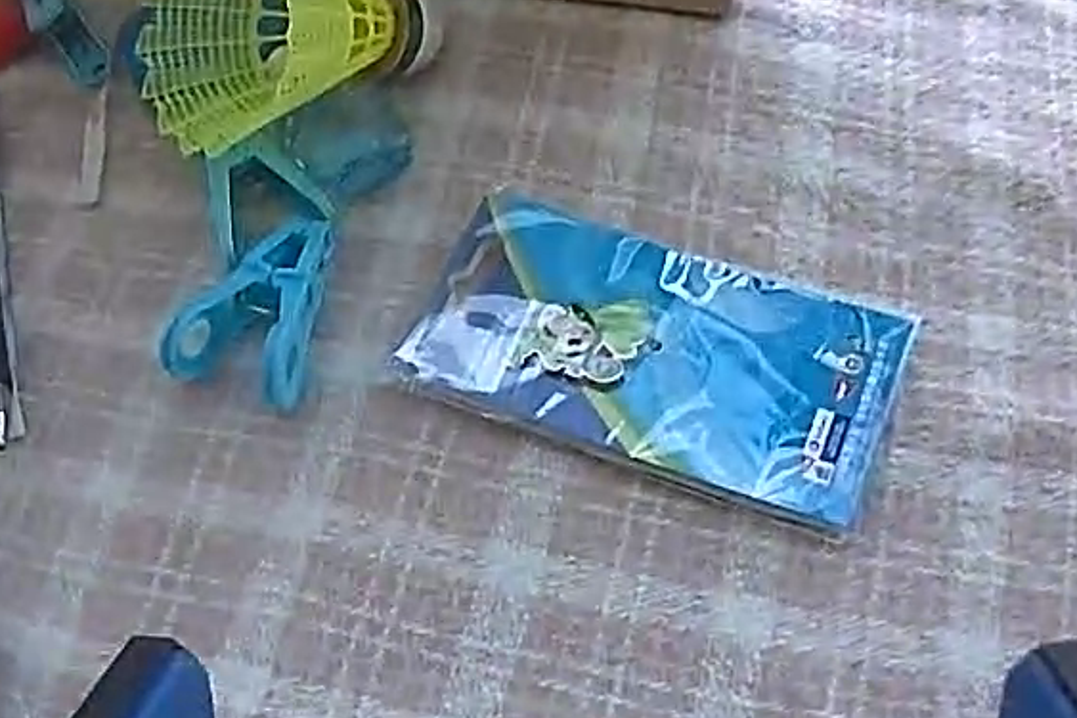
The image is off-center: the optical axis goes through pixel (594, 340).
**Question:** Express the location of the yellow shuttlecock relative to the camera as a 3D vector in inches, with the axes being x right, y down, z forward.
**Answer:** [-3.5, -3.1, 11.2]

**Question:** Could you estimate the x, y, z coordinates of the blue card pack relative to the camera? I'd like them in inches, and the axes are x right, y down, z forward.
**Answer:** [0.4, 0.2, 9.8]

